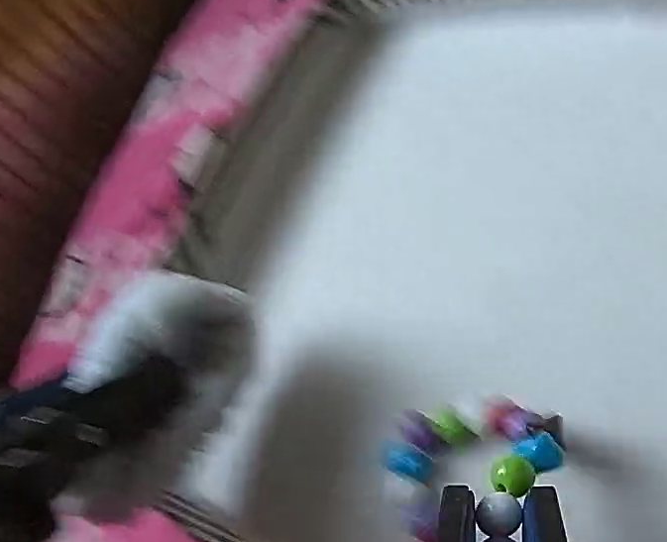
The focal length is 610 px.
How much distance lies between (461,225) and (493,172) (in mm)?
22

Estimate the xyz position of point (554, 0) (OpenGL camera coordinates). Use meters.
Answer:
(0.080, 0.110, -0.214)

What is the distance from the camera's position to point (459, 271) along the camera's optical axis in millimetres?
188

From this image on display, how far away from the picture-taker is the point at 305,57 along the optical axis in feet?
0.88

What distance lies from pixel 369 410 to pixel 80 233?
0.26 metres

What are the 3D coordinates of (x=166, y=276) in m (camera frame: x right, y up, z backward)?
(-0.050, -0.001, -0.178)

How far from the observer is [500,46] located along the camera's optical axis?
0.23m

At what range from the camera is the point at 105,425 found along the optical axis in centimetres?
14.8

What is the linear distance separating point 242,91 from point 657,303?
248 mm

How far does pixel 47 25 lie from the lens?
0.47m

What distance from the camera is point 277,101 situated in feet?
0.86

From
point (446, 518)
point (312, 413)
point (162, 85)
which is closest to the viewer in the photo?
point (446, 518)

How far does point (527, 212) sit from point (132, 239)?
22.1 cm

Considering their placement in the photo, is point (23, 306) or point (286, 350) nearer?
point (286, 350)

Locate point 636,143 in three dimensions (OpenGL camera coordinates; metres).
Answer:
(0.092, 0.042, -0.171)

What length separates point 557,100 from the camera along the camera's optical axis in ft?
0.65

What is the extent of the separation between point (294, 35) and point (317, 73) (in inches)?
0.84

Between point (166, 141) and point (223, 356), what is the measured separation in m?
0.21

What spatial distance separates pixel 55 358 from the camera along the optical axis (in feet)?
1.04

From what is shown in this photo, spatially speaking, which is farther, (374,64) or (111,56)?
(111,56)

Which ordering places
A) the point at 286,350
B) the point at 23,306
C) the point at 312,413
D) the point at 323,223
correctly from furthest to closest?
the point at 23,306 → the point at 323,223 → the point at 286,350 → the point at 312,413

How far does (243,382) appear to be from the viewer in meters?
0.19
